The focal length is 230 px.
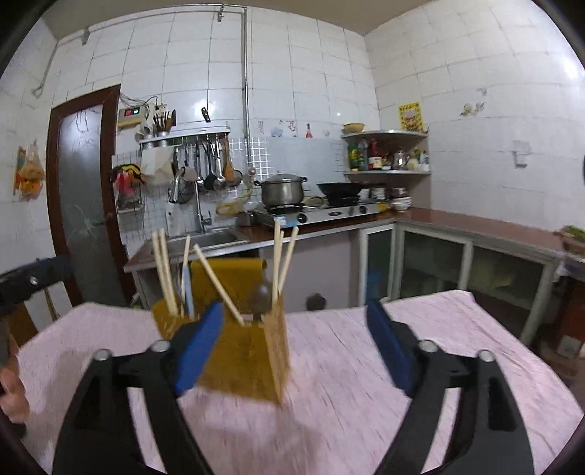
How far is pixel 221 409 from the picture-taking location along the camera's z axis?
0.681 ft

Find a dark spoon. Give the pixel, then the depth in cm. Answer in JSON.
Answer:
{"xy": [263, 296], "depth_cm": 24.9}

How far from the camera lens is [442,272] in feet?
3.61

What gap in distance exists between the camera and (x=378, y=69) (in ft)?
5.47

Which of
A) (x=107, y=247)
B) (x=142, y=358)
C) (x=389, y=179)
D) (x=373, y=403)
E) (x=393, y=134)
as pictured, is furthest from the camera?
(x=389, y=179)

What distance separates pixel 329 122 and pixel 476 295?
64.44 inches

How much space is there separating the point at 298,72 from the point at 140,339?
1.94 m

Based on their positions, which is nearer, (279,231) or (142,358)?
(142,358)

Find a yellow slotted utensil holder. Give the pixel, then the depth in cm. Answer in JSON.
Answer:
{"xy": [245, 358], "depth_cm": 20.7}

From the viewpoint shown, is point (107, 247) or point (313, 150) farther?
point (313, 150)

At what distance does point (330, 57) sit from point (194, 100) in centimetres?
128.9

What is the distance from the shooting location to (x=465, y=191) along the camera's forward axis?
4.257ft

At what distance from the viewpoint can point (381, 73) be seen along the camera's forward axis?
166.3cm

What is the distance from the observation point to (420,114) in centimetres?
147.0

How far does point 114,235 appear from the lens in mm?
1133

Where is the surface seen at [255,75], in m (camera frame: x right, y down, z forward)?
(-0.282, -1.215, 1.317)

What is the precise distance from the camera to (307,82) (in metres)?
1.50

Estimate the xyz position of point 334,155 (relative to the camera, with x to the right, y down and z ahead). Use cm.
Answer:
(33.5, -69.0, 173.7)

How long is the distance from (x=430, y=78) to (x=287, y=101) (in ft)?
4.04
